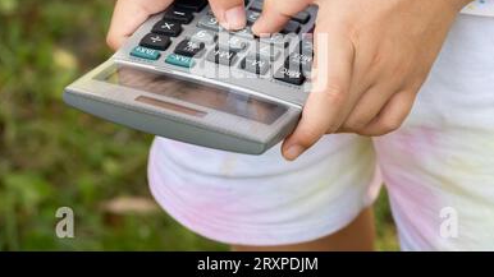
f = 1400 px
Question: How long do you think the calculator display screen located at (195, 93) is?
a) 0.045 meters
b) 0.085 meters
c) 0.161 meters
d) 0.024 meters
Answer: b

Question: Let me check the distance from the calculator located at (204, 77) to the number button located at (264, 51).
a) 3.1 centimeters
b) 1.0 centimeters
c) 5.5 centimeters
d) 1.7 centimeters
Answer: a

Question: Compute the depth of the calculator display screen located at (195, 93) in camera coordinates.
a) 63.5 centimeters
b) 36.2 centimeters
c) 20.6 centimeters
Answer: a

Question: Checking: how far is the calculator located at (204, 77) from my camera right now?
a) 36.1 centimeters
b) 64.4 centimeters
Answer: b

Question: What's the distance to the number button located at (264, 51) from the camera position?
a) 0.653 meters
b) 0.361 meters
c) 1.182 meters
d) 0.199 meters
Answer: a

